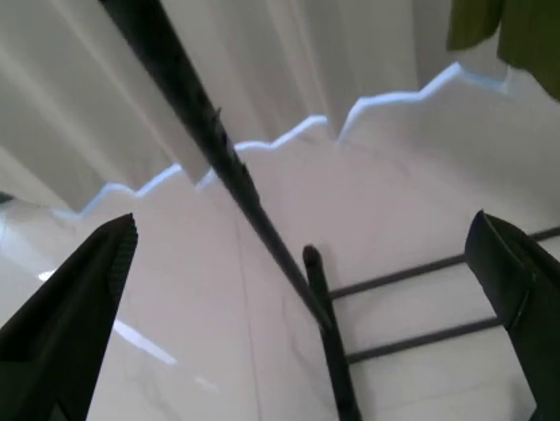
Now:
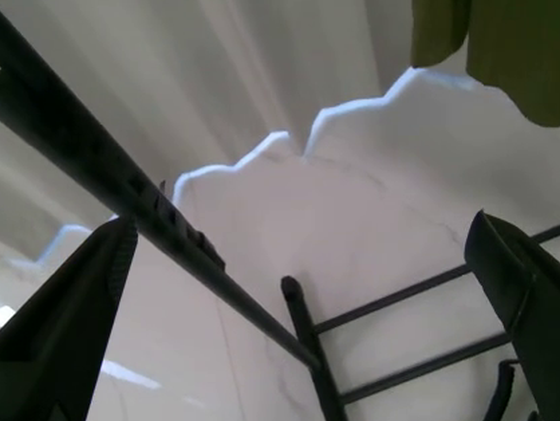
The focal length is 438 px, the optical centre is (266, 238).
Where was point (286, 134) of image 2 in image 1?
[323, 119]
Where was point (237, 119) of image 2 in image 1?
[280, 100]
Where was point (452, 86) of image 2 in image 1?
[487, 88]
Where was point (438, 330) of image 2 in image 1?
[446, 307]
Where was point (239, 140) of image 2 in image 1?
[279, 119]
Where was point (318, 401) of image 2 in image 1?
[325, 359]
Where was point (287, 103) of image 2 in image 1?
[328, 88]
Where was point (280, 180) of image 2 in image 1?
[313, 160]
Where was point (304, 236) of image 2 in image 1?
[330, 213]
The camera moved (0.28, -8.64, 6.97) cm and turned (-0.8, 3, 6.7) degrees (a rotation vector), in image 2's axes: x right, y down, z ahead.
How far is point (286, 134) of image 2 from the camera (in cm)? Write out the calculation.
Same point in image 1: (323, 119)
Lens distortion: small
With the camera's turn undone = (323, 119) rotated by (0.8, -3, -6.7) degrees = (285, 108)
Shift in y = 108 - 134 = -26 px
Pixels from centre = 108 - 238 = -130 px
Depth = (focal length · move down - pixels from centre · move ahead) / shift = (438 · (-8.64) - (-130) · 6.97) / (-26) = (-3784.32 - (-906.1)) / (-26) = -2878.22 / (-26) = 110.7 cm
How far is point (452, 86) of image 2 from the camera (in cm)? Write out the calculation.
Same point in image 1: (487, 88)
Lens distortion: small
With the camera's turn undone = (487, 88) rotated by (0.8, -3, -6.7) degrees = (441, 62)
Shift in y = 62 - 86 = -24 px
Pixels from centre = 62 - 238 = -176 px
Depth = (focal length · move down - pixels from centre · move ahead) / shift = (438 · (-8.64) - (-176) · 6.97) / (-24) = (-3784.32 - (-1226.72)) / (-24) = -2557.6 / (-24) = 106.6 cm
